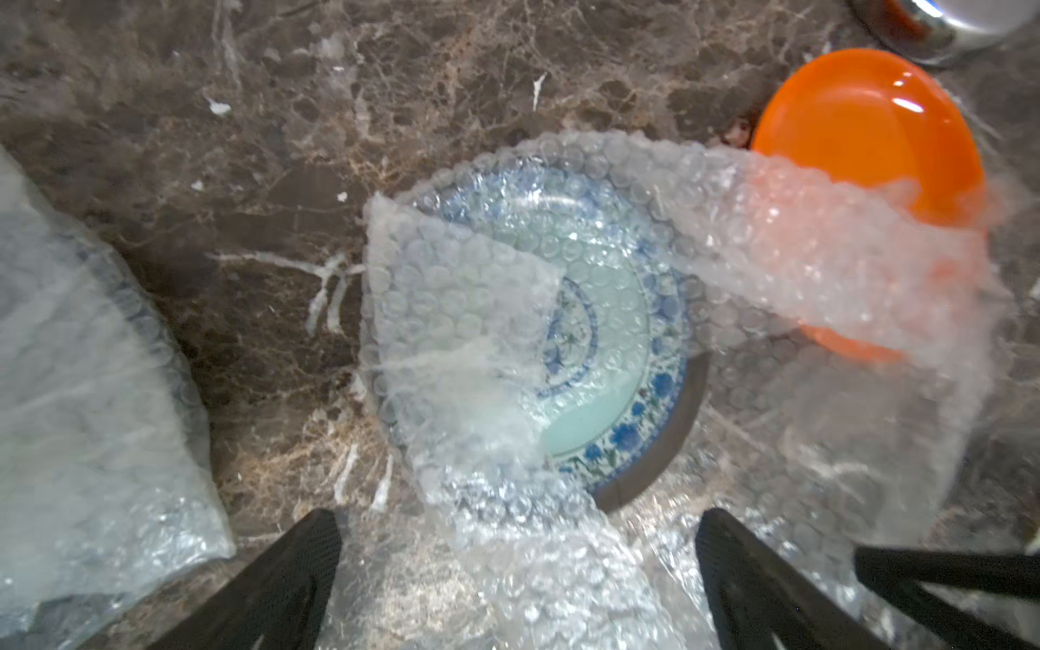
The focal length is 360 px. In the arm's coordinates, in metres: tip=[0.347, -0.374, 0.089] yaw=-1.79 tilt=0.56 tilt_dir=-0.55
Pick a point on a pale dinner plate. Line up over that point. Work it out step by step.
Pale dinner plate: at (608, 348)
Going straight down, the gripper lands at: (489, 467)
Offset right in the picture ≈ 0.058 m
Offset up in the picture ≈ 0.045 m
Picture right, in the arm's axes = (cos(yaw), sin(yaw)) = (cos(-1.79), sin(-1.79)) = (-0.217, -0.976)
Picture up, in the arm's axes = (-sin(yaw), cos(yaw)) = (0.976, -0.217)
Move = offset right · picture right + offset up · picture up = 0.058 · (-0.217, -0.976) + 0.045 · (0.976, -0.217) = (0.031, -0.066) m
Goal = tip + move = (0.347, -0.374) + (0.031, -0.066) = (0.378, -0.440) m
Length of the move = √(0.031² + (-0.066)²) = 0.073 m
Lined up before moving (within 0.02 m)? 0.073 ≥ 0.02, so no
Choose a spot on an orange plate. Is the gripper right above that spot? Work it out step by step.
Orange plate: at (868, 128)
Going straight down, the gripper lands at: (489, 467)
Offset right in the picture ≈ 0.212 m
Offset up in the picture ≈ 0.159 m
Picture right, in the arm's axes = (cos(yaw), sin(yaw)) = (cos(-1.79), sin(-1.79)) = (-0.217, -0.976)
Picture up, in the arm's axes = (-sin(yaw), cos(yaw)) = (0.976, -0.217)
Move = offset right · picture right + offset up · picture up = 0.212 · (-0.217, -0.976) + 0.159 · (0.976, -0.217) = (0.109, -0.241) m
Goal = tip + move = (0.347, -0.374) + (0.109, -0.241) = (0.456, -0.615) m
Length of the move = √(0.109² + (-0.241)²) = 0.265 m
Lined up (within 0.02 m)? 0.265 ≥ 0.02, so no
